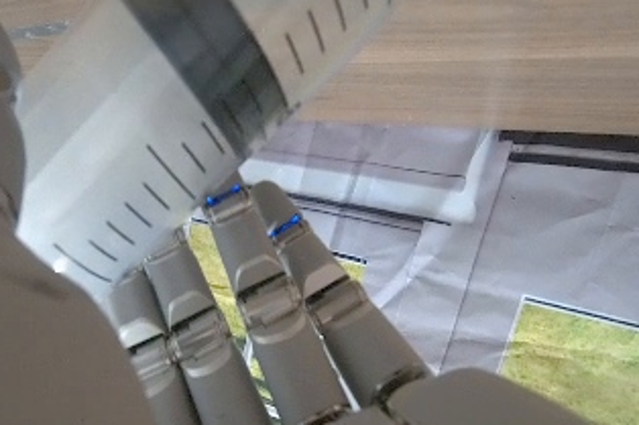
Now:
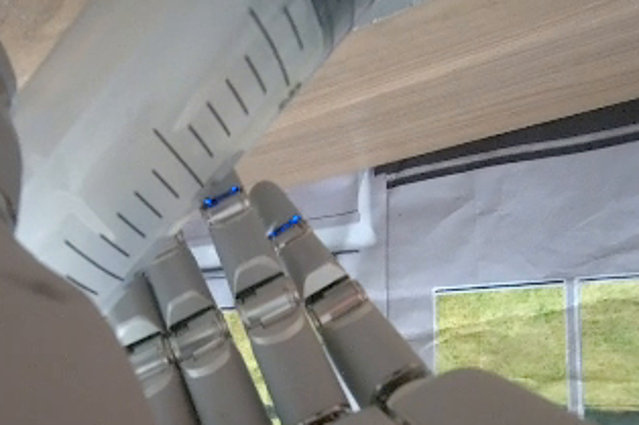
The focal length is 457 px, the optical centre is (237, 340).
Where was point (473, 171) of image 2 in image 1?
[621, 174]
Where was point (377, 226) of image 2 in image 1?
[481, 203]
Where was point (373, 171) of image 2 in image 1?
[499, 135]
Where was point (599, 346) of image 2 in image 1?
out of view
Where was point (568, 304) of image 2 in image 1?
out of view
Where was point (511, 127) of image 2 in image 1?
out of view
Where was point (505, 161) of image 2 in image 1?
out of view
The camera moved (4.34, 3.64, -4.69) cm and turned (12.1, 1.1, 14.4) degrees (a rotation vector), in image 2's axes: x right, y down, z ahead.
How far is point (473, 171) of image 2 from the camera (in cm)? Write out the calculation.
Same point in image 1: (621, 174)
Lens distortion: small, but non-square pixels can throw off triangulation
Estimated depth ≈ 45.5 cm
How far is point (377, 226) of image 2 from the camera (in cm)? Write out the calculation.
Same point in image 1: (481, 203)
Lens distortion: small, but non-square pixels can throw off triangulation
Estimated depth ≈ 50.6 cm
